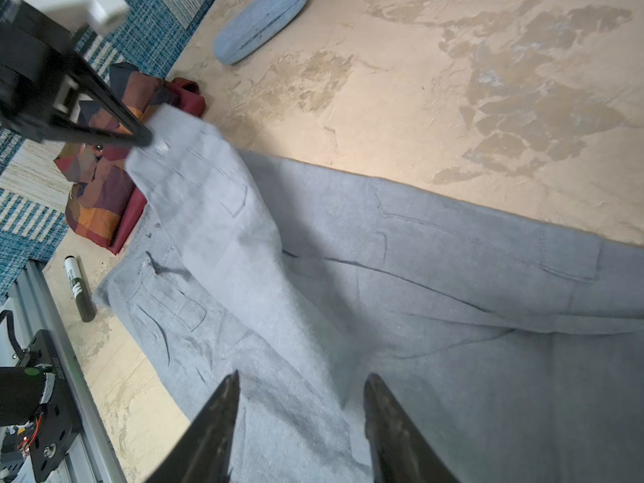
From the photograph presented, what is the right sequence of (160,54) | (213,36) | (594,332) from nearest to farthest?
(594,332) < (213,36) < (160,54)

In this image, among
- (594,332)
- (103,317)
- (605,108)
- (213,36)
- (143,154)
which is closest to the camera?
(594,332)

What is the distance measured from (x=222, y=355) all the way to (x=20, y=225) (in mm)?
576

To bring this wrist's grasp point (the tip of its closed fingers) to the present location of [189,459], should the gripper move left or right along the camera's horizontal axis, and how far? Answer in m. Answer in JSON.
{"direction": "left", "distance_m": 0.021}

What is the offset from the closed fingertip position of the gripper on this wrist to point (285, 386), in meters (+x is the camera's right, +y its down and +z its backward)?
(-0.021, 0.054, -0.113)

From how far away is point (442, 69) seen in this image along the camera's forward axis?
261 mm

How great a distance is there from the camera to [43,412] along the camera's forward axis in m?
0.314

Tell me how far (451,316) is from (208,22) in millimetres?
650

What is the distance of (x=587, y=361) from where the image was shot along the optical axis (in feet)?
0.510

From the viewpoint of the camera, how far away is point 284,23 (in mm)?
384

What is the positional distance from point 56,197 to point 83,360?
373 mm

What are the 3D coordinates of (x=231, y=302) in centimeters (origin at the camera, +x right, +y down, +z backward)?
(-7.3, 4.5, -21.2)

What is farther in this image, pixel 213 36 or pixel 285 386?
pixel 213 36

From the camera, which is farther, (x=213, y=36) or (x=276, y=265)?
(x=213, y=36)

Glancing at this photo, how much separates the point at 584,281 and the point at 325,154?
0.705 ft

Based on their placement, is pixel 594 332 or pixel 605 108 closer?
pixel 594 332

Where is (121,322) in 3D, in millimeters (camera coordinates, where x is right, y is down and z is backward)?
(-244, 91, -311)

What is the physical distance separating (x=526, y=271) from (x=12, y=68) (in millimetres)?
353

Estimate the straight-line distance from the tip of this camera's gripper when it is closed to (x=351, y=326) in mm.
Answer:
111

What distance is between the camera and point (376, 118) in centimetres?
27.3

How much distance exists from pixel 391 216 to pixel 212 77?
0.402 metres

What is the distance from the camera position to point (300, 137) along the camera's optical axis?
0.308m

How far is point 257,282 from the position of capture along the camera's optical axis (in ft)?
0.663

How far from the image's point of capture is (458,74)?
0.252m

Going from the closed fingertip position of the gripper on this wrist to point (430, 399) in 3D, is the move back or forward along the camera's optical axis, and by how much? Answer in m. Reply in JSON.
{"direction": "forward", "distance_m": 0.077}

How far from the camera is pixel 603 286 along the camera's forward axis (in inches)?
6.31

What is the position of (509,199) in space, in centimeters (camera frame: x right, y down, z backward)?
(13.1, -2.8, -20.2)
